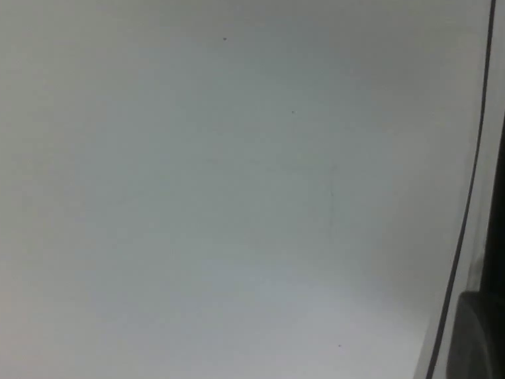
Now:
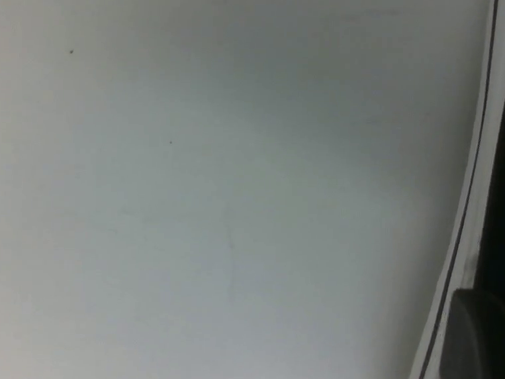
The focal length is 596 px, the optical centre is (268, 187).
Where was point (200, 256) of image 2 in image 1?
[307, 205]
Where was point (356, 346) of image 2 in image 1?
[421, 283]
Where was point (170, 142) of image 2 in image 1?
[292, 116]
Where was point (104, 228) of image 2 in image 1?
[235, 178]
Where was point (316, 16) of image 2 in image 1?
[408, 33]
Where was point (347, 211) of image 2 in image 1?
[422, 179]
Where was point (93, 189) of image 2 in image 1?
[230, 148]
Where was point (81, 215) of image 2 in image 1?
[218, 166]
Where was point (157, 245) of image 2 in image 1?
[275, 194]
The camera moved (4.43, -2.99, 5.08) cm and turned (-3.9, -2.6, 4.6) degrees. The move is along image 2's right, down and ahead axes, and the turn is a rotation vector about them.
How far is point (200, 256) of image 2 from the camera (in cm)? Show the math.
In image 1: (307, 205)
Lens distortion: small
With the camera's turn undone = (307, 205) rotated by (3.9, 2.6, -4.6) degrees = (334, 160)
Shift in x = 334 − 200 = 134 px
Pixels from centre = 334 − 268 = 66 px
Depth = (focal length × move right − pixels from centre × move ahead) / shift = (596 × 4.43 − 66 × 5.08) / 134 = (2640.28 − 335.28) / 134 = 2305 / 134 = 17.2 cm
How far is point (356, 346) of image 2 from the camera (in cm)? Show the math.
In image 1: (421, 283)
Lens distortion: small
With the camera's turn undone = (421, 283) rotated by (3.9, 2.6, -4.6) degrees = (454, 229)
Shift in y = 229 − 346 = -117 px
Pixels from centre = 229 − 187 = 42 px
Depth = (focal length × move down − pixels from centre × move ahead) / shift = (596 × (-2.99) − 42 × 5.08) / (-117) = (-1782.04 − 213.36) / (-117) = -1995.4 / (-117) = 17.1 cm
